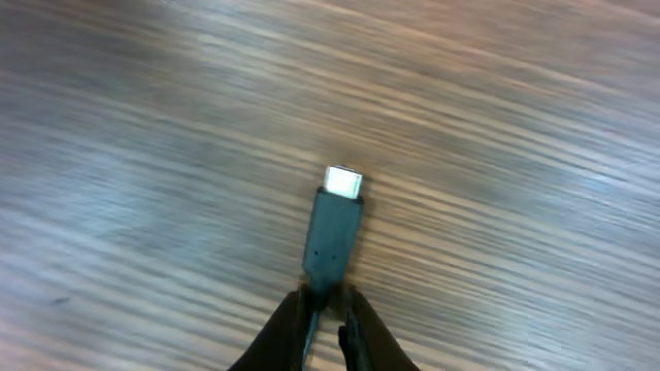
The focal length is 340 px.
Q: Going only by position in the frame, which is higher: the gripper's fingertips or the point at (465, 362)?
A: the gripper's fingertips
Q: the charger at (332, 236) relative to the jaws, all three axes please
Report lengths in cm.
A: right: 0.2, up: 2.3 and forward: 0.2
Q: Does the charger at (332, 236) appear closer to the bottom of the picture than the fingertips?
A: no
